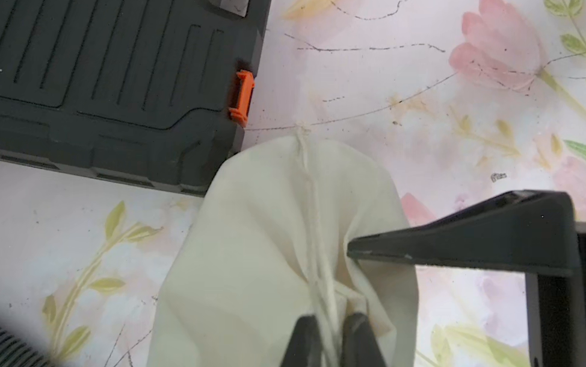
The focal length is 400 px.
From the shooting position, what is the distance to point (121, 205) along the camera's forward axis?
0.366 m

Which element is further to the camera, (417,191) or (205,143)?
(417,191)

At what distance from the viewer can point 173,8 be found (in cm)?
29.9

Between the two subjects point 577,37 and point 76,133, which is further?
point 577,37

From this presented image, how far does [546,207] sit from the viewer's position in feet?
0.410

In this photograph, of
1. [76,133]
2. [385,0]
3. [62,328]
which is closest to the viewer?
[76,133]

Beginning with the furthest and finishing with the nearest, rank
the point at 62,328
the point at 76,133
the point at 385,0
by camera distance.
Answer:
the point at 385,0 → the point at 62,328 → the point at 76,133

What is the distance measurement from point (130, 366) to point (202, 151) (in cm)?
17.7

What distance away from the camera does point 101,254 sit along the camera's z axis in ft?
1.193

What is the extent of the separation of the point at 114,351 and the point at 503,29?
0.459 meters

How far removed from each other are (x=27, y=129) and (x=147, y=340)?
178mm

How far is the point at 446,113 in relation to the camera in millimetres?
390

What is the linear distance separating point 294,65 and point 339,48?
0.158 ft

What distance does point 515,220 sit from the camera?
0.424ft

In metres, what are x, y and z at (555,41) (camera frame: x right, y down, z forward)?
(0.290, -0.145, 0.403)

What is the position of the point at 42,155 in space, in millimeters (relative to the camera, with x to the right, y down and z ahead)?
(-169, -21, 296)

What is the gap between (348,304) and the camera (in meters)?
0.128

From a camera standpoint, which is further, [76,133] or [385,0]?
[385,0]

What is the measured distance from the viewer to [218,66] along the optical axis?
29.7 cm

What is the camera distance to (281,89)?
38.0 centimetres

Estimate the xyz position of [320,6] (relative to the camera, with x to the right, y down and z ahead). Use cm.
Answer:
(2.8, -16.7, 38.6)

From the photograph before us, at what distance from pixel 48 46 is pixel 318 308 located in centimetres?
27.3

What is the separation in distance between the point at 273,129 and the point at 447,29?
0.208 m
